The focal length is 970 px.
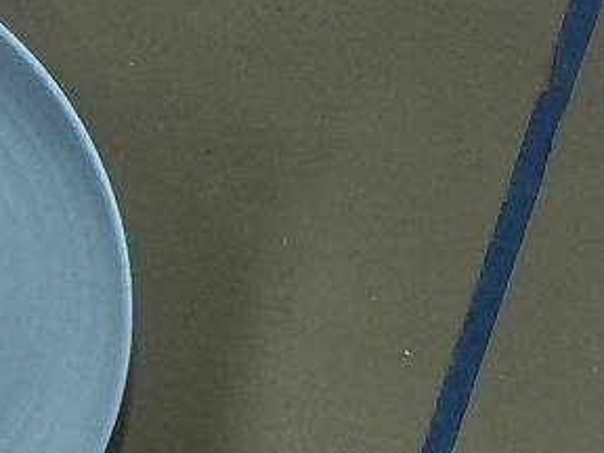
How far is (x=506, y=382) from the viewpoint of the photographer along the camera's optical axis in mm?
321

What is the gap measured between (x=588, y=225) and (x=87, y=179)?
162 millimetres

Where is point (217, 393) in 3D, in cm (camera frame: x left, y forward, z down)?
(2.8, 32.6, 5.6)

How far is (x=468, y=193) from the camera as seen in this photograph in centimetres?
31.7

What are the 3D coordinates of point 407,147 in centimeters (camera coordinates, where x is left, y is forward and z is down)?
(-3.5, 31.6, -2.6)

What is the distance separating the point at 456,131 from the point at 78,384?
0.147m

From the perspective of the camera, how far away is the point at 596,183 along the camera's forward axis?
31.4 centimetres

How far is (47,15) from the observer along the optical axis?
0.319 m

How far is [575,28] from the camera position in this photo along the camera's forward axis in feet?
1.020

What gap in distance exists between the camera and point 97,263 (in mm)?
309

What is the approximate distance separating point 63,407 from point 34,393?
1.2cm

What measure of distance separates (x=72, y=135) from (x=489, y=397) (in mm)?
159

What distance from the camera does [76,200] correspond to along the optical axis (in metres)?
0.308

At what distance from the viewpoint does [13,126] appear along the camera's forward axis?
31.0cm

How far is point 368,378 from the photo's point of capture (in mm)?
323

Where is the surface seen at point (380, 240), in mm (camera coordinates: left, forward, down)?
(-26, 319, 4)

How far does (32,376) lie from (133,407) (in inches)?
1.35

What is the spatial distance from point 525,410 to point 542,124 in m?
0.095
